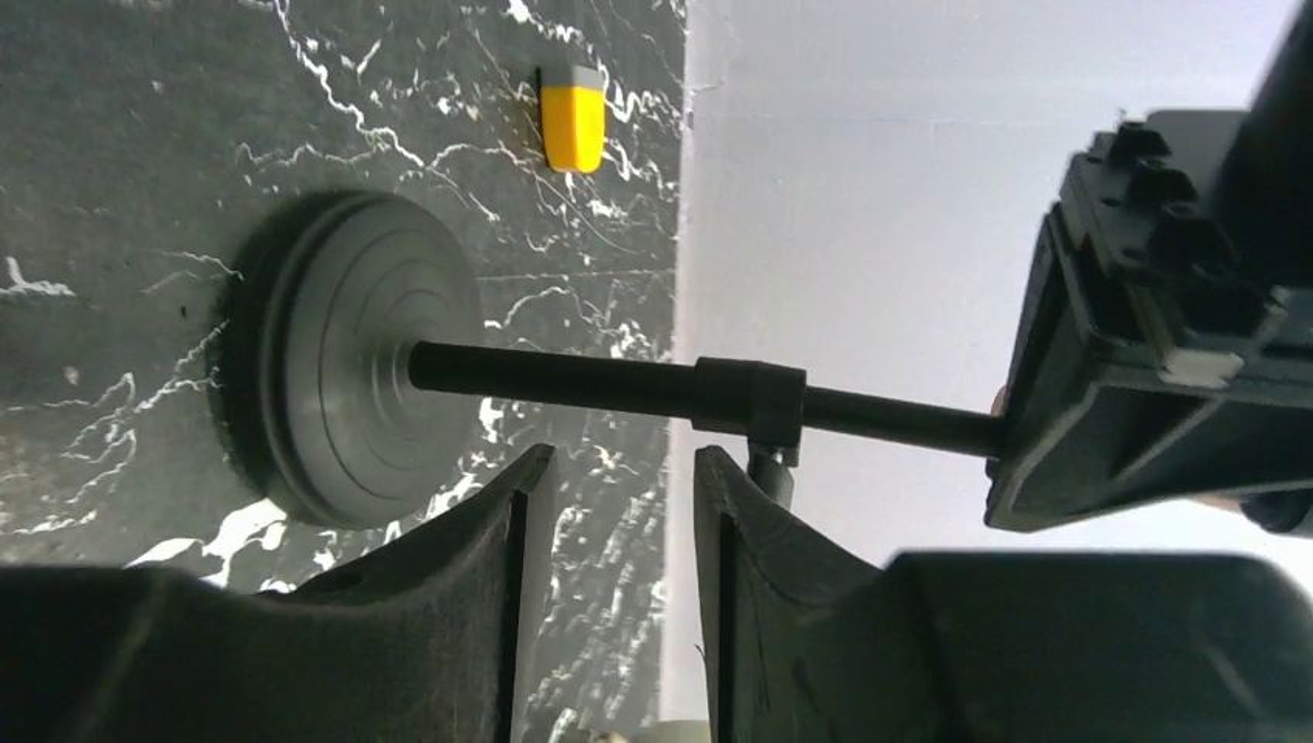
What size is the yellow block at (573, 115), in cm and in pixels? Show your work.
True size ≈ 5.0 cm
Opposite edges: (573, 67), (573, 171)
Apparent size = 171 - 67 = 104 px
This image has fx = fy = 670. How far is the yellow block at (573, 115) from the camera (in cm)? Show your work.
Distance = focal length × true size / apparent size = 670 × 5.0 / 104 = 32.2 cm
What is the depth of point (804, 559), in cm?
8.1
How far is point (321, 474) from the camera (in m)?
0.19
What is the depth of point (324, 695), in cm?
5.2
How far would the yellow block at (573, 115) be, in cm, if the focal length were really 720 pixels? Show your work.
Distance = focal length × true size / apparent size = 720 × 5.0 / 104 = 34.6 cm
